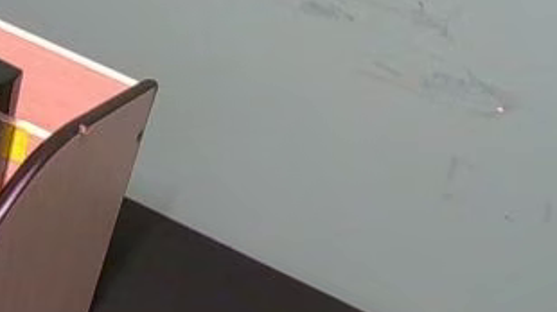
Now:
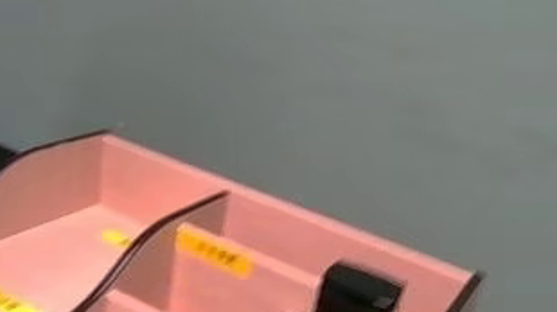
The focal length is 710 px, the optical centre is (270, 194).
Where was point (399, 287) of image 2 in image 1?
[12, 77]
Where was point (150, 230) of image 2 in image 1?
out of view
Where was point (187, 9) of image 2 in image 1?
out of view
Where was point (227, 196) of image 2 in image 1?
out of view
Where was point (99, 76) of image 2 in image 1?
out of view
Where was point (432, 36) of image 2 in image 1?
out of view
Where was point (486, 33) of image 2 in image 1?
out of view
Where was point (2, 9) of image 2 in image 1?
out of view
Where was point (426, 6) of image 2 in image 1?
out of view
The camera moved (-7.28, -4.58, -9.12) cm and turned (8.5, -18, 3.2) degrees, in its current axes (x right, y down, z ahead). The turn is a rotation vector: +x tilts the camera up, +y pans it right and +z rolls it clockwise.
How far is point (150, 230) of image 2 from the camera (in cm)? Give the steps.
Same point in image 1: out of view, so can't triangulate
Depth by eye ≈ 39.4 cm
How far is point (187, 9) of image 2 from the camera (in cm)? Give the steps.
Same point in image 1: out of view, so can't triangulate
Depth by eye ≈ 63.7 cm
